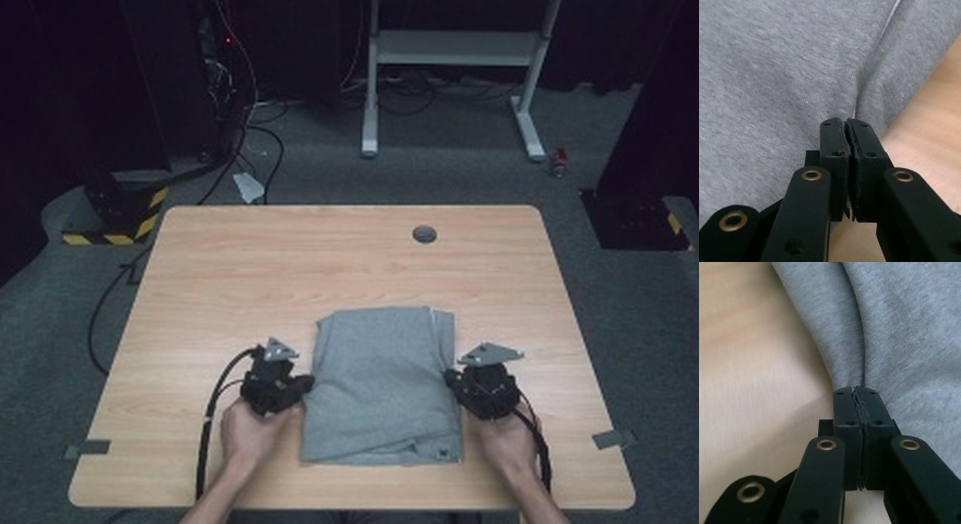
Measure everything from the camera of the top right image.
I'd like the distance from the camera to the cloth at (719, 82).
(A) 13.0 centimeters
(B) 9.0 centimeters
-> (A)
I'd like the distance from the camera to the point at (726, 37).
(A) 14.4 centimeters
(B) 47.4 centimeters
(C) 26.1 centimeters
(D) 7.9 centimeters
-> (A)
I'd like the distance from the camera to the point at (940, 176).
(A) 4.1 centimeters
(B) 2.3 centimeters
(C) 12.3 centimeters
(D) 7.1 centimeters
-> (C)
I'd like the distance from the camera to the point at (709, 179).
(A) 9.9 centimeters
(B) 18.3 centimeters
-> (A)
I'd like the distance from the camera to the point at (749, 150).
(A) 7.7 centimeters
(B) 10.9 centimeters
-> (B)
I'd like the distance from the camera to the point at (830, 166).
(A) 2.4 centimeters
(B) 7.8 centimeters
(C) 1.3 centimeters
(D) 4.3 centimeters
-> (B)
